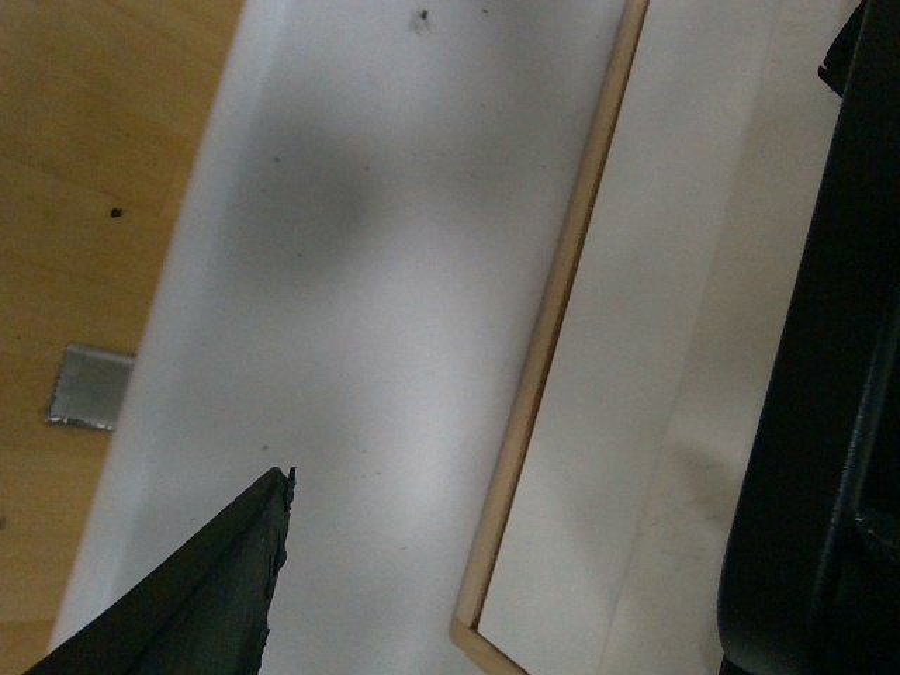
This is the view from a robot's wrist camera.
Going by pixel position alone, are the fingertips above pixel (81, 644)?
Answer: yes
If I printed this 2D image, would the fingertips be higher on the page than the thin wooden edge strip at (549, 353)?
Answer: no
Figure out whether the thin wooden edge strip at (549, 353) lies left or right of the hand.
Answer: right
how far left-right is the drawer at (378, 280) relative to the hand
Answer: left 3.7 cm
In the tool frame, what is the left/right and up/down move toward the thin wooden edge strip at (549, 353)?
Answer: right 3.8 cm, down 6.7 cm
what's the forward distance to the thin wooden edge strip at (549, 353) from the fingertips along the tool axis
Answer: 15.2 cm
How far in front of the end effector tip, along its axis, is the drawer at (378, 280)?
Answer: 13.0 cm
